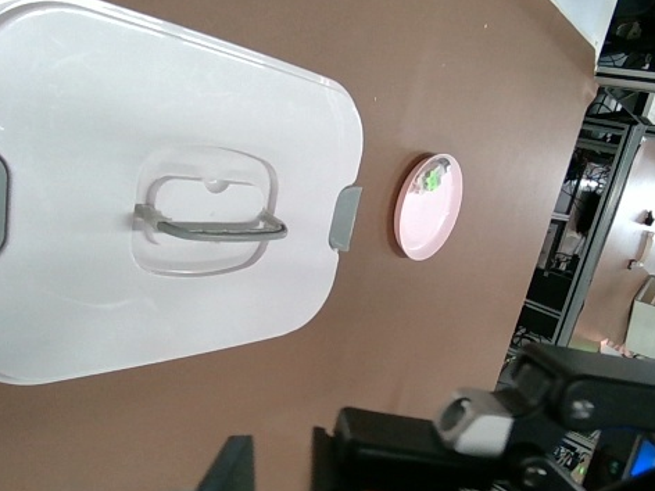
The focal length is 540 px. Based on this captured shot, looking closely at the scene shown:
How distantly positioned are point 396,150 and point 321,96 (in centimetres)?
37.4

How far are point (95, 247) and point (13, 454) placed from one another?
0.960ft

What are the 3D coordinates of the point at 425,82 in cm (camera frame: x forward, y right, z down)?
(81.3, 14.8, -24.4)

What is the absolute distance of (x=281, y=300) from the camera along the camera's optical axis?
490 mm

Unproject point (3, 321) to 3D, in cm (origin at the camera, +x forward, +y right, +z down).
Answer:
(32.0, -18.7, 4.4)

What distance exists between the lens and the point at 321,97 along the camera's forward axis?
45.3 centimetres

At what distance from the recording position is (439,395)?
1.198 meters

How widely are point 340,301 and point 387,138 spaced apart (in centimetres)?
25.2

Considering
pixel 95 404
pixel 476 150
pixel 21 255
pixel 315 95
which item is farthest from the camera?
pixel 476 150

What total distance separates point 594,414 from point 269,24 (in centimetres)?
55.2

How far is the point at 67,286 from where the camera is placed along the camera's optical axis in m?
0.343

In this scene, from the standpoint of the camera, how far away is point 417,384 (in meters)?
1.100

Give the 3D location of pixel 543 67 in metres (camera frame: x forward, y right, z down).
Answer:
(1.089, 0.441, -0.364)

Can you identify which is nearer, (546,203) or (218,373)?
(218,373)

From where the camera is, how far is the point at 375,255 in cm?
85.0

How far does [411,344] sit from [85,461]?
620 mm

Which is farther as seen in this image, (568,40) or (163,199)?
(568,40)

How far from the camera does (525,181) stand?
1.198 metres

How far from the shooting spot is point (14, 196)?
0.307 metres

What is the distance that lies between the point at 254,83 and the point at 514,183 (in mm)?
882

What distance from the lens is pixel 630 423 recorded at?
0.397ft

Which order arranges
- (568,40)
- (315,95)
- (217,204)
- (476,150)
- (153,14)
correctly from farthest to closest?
(568,40)
(476,150)
(153,14)
(315,95)
(217,204)

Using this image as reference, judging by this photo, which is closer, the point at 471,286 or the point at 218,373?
the point at 218,373
